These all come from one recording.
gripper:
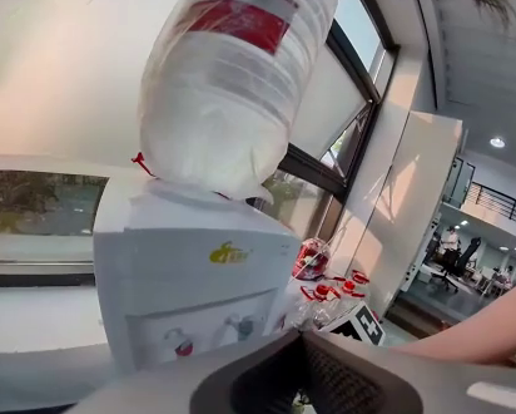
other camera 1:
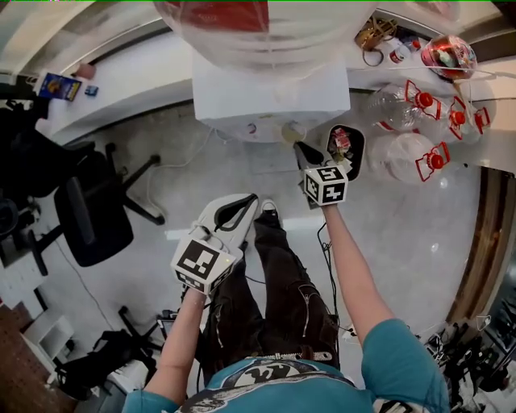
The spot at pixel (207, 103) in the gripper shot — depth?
8.5 inches.
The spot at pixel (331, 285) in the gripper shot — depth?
38.1 inches, roughly.
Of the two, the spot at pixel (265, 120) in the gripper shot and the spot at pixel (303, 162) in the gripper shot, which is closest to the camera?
That would be the spot at pixel (265, 120) in the gripper shot.
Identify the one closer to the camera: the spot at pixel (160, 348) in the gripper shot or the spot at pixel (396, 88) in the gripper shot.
It's the spot at pixel (160, 348) in the gripper shot.
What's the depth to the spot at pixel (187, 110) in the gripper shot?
About 8.5 inches.
